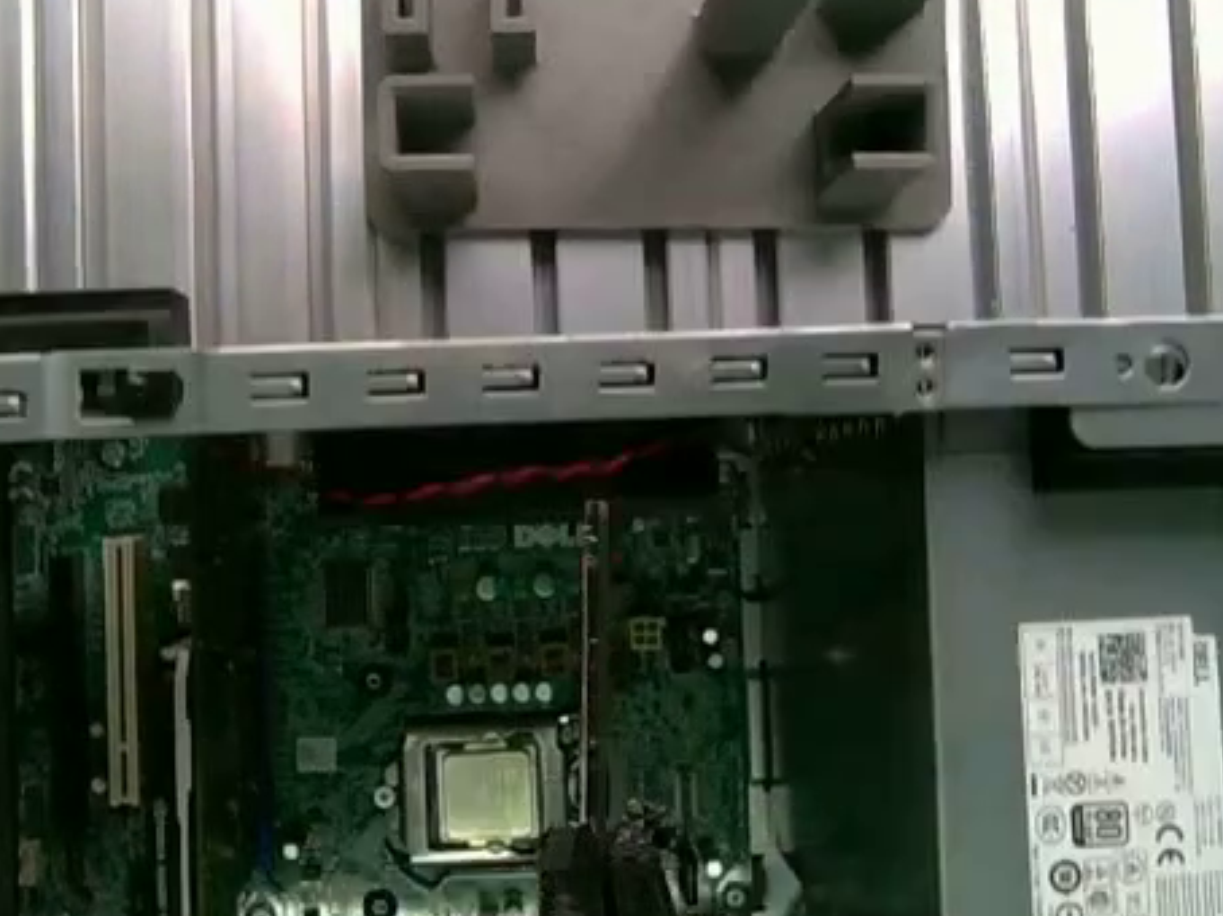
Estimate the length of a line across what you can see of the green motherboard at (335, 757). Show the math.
Real size: about 24.3 cm
Opposite edges: (20, 761), (747, 754)
Size in pixels = sqrt((747 - 20)^2 + (761 - 754)^2) = 727 px
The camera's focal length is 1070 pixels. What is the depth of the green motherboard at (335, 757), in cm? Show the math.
Distance from the camera = focal length * real size / size in pixels = 1070 * 24.3 / 727 = 35.8 cm
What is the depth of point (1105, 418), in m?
0.21
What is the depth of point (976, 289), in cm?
38.3
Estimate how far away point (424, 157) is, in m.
0.34
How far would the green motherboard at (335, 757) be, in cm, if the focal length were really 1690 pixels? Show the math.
Distance from the camera = focal length * real size / size in pixels = 1690 * 24.3 / 727 = 56.5 cm
